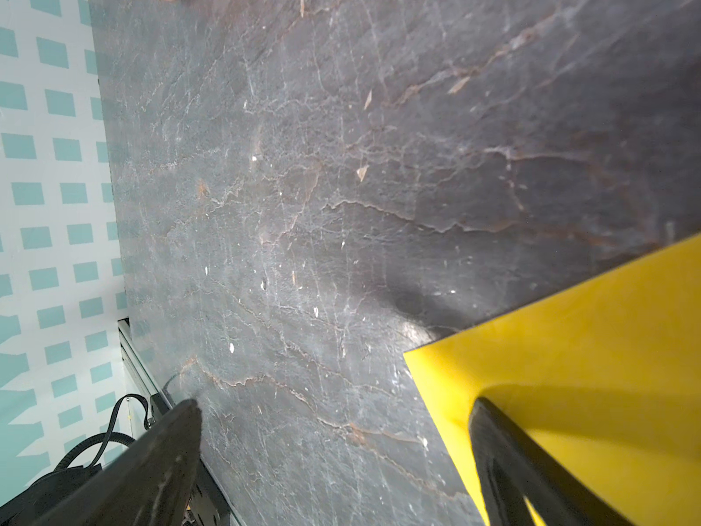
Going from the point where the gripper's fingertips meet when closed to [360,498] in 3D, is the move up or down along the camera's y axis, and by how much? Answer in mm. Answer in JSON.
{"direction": "down", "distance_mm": 60}

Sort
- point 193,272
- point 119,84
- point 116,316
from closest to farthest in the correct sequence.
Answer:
point 193,272, point 119,84, point 116,316

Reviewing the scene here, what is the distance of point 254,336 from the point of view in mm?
192

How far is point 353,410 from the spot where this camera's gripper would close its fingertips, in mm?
49

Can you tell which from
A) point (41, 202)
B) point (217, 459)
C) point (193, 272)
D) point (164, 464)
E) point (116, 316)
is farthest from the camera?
point (116, 316)

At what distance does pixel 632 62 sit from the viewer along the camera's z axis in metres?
0.06

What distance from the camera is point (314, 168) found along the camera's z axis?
0.13m

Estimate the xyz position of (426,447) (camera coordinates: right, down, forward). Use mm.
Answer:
(29, 66, 117)

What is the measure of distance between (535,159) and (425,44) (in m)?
0.05

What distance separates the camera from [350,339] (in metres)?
0.13

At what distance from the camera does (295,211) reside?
0.473 feet

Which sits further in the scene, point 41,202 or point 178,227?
point 41,202

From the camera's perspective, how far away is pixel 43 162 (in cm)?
39.8

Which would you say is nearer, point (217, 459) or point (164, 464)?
point (164, 464)

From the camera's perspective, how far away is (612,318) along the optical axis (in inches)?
2.90

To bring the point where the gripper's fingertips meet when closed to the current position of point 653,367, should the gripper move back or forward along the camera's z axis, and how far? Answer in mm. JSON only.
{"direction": "back", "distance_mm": 25}

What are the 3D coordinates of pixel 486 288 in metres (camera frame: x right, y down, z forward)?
(0.041, 0.007, 0.092)

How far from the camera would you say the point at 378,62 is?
4.01 inches

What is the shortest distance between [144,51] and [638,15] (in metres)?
0.32

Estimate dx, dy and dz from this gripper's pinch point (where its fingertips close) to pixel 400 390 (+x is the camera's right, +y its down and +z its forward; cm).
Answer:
(2.6, 0.0, 2.4)

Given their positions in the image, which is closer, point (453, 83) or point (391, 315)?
point (453, 83)

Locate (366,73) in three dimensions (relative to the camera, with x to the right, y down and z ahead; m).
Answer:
(0.006, -0.065, 0.106)

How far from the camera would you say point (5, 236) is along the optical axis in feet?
1.27

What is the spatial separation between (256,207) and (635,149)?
15.3 cm

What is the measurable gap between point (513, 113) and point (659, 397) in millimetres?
71

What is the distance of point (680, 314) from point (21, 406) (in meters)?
0.73
